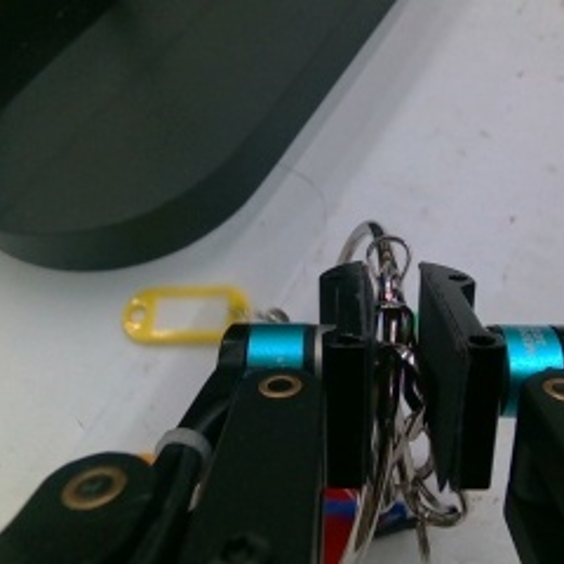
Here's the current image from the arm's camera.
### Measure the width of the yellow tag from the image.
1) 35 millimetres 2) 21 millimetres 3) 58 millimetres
2

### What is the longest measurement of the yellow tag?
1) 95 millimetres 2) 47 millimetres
2

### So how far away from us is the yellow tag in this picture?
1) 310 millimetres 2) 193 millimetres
2

